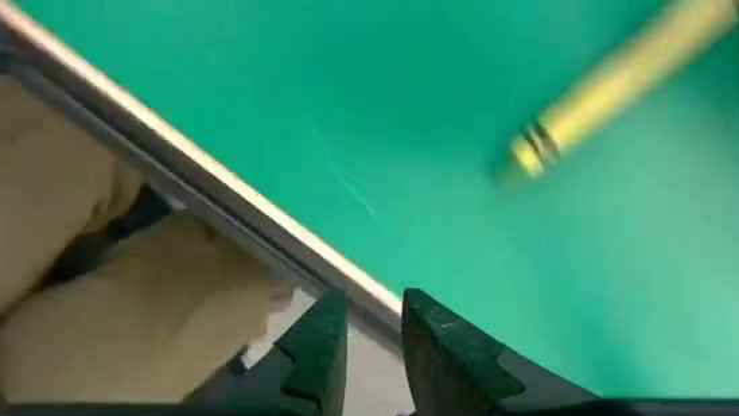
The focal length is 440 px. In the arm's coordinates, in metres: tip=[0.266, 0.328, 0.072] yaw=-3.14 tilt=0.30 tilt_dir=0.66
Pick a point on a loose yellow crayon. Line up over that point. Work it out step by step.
Loose yellow crayon: pixel (621, 81)
Spot straight below the gripper: (412, 196)
Gap right in the picture ≈ 0.058 m
Gap up in the picture ≈ 0.047 m
Picture right, in the arm's axes = (cos(yaw), sin(yaw)) = (cos(-3.14), sin(-3.14)) = (-1.000, -0.002)
Picture up, in the arm's axes = (-sin(yaw), cos(yaw)) = (0.002, -1.000)
Move = gap right · picture right + gap up · picture up = 0.058 · (-1.000, -0.002) + 0.047 · (0.002, -1.000) = (-0.058, -0.047) m
Goal = tip + move = (0.266, 0.328) + (-0.058, -0.047) = (0.208, 0.281) m
Distance to move = √((-0.058)² + (-0.047)²) = 0.075 m
Lined up to begin with (within 0.02 m)? 0.075 ≥ 0.02, so no
